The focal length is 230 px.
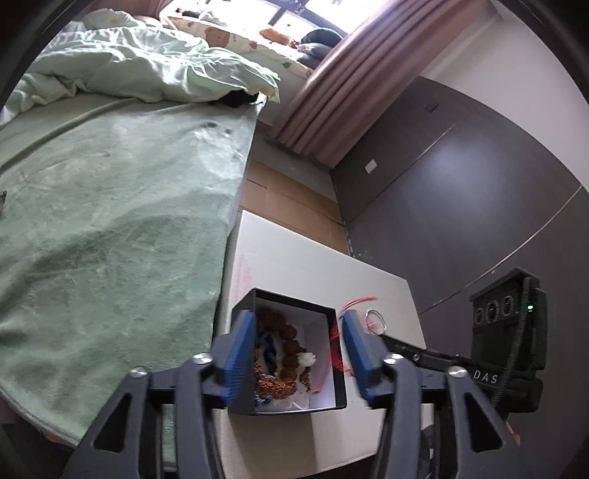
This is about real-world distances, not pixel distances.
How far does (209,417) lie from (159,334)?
0.166 meters

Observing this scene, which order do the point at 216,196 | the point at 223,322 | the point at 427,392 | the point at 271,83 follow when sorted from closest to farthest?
the point at 427,392
the point at 223,322
the point at 216,196
the point at 271,83

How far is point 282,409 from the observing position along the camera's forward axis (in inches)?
7.59

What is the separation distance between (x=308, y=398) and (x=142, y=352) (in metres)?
0.182

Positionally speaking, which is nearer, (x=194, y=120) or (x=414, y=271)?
(x=194, y=120)

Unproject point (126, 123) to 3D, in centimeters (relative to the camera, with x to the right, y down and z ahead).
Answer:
(-32.9, -25.7, 28.8)

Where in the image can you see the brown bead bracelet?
(289, 333)

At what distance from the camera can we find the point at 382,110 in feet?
4.476

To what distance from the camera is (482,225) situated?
65.8 cm

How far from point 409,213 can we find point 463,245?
13.96 inches

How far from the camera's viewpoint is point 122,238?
0.660 feet

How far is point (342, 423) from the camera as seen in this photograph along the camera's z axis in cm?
23.0

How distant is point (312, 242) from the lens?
40.4 cm

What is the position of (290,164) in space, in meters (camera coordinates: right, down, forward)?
(-0.044, -0.670, 1.557)

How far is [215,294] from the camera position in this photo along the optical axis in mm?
250

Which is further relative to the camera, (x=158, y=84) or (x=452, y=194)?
(x=452, y=194)

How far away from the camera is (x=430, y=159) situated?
3.157ft

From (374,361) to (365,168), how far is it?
1.564m
